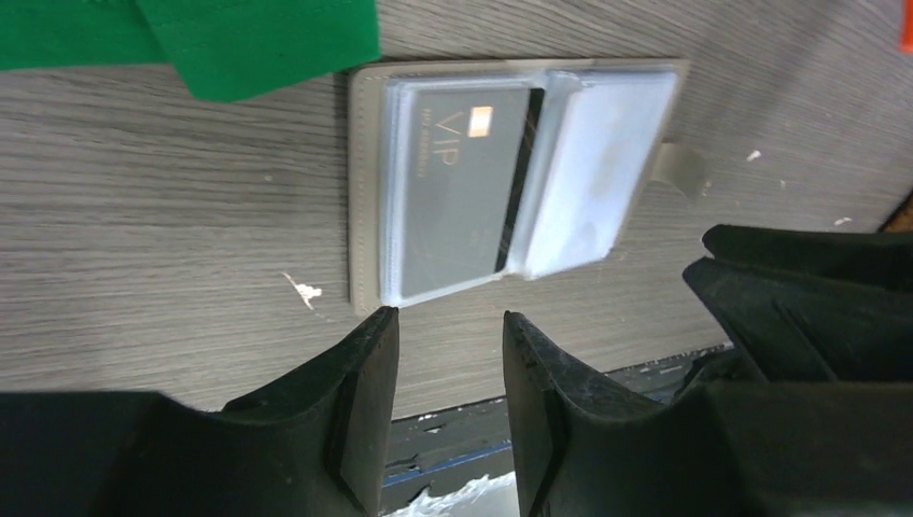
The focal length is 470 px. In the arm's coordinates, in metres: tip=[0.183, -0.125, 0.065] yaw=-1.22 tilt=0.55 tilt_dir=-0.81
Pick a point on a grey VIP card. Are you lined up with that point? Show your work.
Grey VIP card: pixel (467, 123)
Spot straight below the gripper: (394, 247)
Gap right in the picture ≈ 0.031 m
Gap up in the picture ≈ 0.044 m
Picture right, in the arm's axes = (cos(yaw), sin(yaw)) = (cos(-1.22), sin(-1.22)) = (0.344, -0.939)
Picture up, in the arm's axes = (-sin(yaw), cos(yaw)) = (0.939, 0.344)
Move = gap right × picture right + gap up × picture up = 0.031 × (0.344, -0.939) + 0.044 × (0.939, 0.344) = (0.052, -0.014) m
Goal = tip + move = (0.183, -0.125) + (0.052, -0.014) = (0.235, -0.139) m
Length of the move = √(0.052² + (-0.014)²) = 0.054 m
Lined up (within 0.02 m)? 0.054 ≥ 0.02, so no
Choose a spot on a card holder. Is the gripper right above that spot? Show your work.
Card holder: pixel (502, 148)
Spot straight below the gripper: (394, 247)
Gap right in the picture ≈ 0.047 m
Gap up in the picture ≈ 0.032 m
Picture right, in the arm's axes = (cos(yaw), sin(yaw)) = (cos(-1.22), sin(-1.22)) = (0.344, -0.939)
Picture up, in the arm's axes = (-sin(yaw), cos(yaw)) = (0.939, 0.344)
Move = gap right × picture right + gap up × picture up = 0.047 × (0.344, -0.939) + 0.032 × (0.939, 0.344) = (0.046, -0.033) m
Goal = tip + move = (0.183, -0.125) + (0.046, -0.033) = (0.229, -0.158) m
Length of the move = √(0.046² + (-0.033)²) = 0.057 m
Lined up (within 0.02 m)? 0.057 ≥ 0.02, so no
